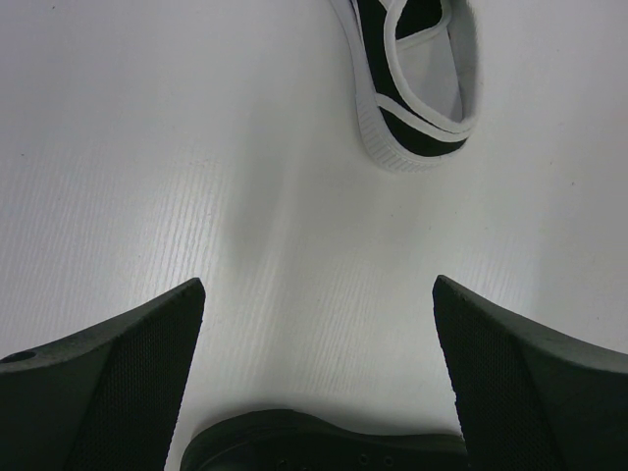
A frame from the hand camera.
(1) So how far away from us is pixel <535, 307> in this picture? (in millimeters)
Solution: Approximately 342 mm.
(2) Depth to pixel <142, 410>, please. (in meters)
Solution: Maybe 0.10 m.
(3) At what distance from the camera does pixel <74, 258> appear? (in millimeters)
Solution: Looks like 271 mm.
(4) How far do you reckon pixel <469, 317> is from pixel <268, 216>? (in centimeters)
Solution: About 20 cm apart.
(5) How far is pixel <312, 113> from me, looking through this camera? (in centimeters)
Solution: About 29 cm.
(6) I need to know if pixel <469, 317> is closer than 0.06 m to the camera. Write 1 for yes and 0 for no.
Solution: 0
